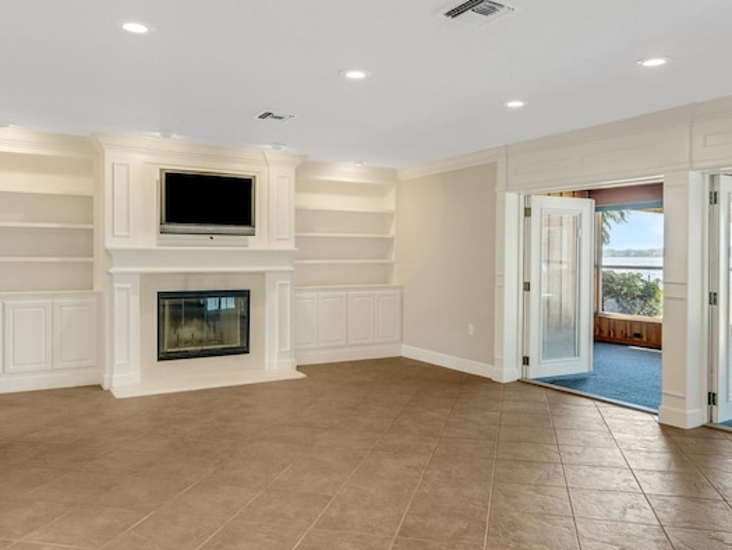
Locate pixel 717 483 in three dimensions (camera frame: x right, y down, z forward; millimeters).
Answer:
(2104, 1246, 3373)

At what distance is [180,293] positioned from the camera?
6.05 meters

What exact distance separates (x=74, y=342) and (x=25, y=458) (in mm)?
2139

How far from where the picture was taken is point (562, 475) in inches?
139

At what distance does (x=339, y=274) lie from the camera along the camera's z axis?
7.65m

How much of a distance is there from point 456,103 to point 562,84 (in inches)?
32.8

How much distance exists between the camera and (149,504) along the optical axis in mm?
3154

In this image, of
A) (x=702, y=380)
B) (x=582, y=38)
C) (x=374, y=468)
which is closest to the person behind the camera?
(x=582, y=38)

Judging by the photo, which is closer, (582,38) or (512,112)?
(582,38)

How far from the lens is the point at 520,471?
3605mm

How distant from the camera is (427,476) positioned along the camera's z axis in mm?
3530

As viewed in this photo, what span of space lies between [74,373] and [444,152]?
4.51 meters

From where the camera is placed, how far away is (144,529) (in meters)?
2.87

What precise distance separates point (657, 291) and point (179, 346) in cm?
725

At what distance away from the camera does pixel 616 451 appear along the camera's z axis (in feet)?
12.9

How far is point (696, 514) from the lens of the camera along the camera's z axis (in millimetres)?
2988

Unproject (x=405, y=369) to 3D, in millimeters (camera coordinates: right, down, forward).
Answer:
(468, 1116, 6781)

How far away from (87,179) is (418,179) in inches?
152

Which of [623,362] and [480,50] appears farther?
[623,362]

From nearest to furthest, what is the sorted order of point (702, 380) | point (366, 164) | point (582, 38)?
point (582, 38), point (702, 380), point (366, 164)

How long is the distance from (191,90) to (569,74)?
8.42ft

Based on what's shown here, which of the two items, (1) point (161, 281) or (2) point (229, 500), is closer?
(2) point (229, 500)

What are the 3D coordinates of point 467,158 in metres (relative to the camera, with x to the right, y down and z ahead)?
(1.17, -1.34, 6.47)
